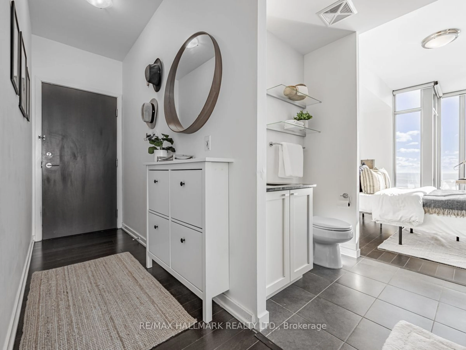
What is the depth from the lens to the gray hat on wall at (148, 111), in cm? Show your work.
Edge pixels: (152, 98), (151, 129)
Physical size parallel to the image plane ≈ 35.8 cm
Size in the image = √((152 − 151)² + (129 − 98)²) = 31 px
Focal length ≈ 220 px
Distance = focal length × physical size / size in the image = 220 × 35.8 / 31 = 254.1 cm
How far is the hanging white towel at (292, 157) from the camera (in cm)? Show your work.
Edge pixels: (290, 142), (290, 177)
Physical size parallel to the image plane ≈ 37.9 cm
Size in the image = 177 − 142 = 35 px
Distance = focal length × physical size / size in the image = 220 × 37.9 / 35 = 238.2 cm
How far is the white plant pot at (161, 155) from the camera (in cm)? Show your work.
Edge pixels: (153, 155), (167, 155)
Physical size parallel to the image plane ≈ 13.8 cm
Size in the image = 167 − 153 = 14 px
Distance = focal length × physical size / size in the image = 220 × 13.8 / 14 = 216.9 cm
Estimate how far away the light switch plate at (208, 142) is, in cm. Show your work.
Edge pixels: (207, 135), (207, 151)
Physical size parallel to the image plane ≈ 12.0 cm
Size in the image = 151 − 135 = 16 px
Distance = focal length × physical size / size in the image = 220 × 12.0 / 16 = 165.0 cm
